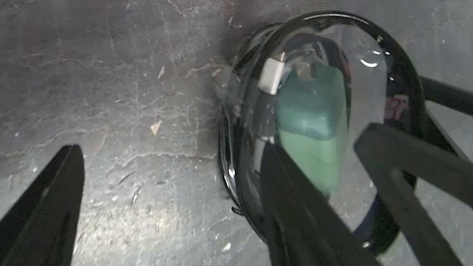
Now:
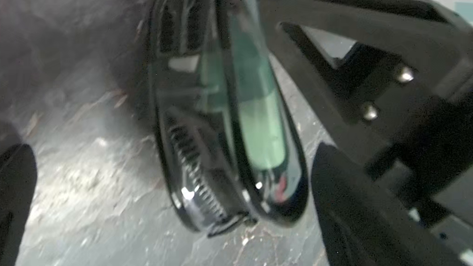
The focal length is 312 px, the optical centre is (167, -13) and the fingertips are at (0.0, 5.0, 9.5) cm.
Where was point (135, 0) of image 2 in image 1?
[228, 2]
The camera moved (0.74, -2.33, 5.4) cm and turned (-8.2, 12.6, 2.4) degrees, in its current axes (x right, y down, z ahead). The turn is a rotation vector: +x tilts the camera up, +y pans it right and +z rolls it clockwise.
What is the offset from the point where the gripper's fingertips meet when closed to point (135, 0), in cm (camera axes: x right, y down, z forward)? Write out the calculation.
Match in image 1: (228, 2)
Lens distortion: small
With the camera's turn undone = (228, 2) rotated by (8.2, -12.6, -2.4) degrees = (158, -44)
Shift in y = -44 - 0 = -44 px
Pixels from centre = -44 - (-13) = -31 px
Depth = (focal length · move down - pixels from centre · move ahead) / shift = (312 · (-2.33) - (-31) · 5.4) / (-44) = (-726.96 - (-167.4)) / (-44) = -559.56 / (-44) = 12.7 cm
Right of the camera = (x - centre x) · depth / focal length = (135 - 167) · 12.7 / 312 = -1.3 cm
Down from the camera = (y - centre y) · depth / focal length = (0 - (-13)) · 12.7 / 312 = 0.5 cm
Offset = (right, down, depth) - fingertips = (-1.3, 0.5, 12.7) - (0.0, 5.0, 9.5) = (-1.3, -4.5, 3.2) cm
If I closed now, would that point be between the fingertips? no
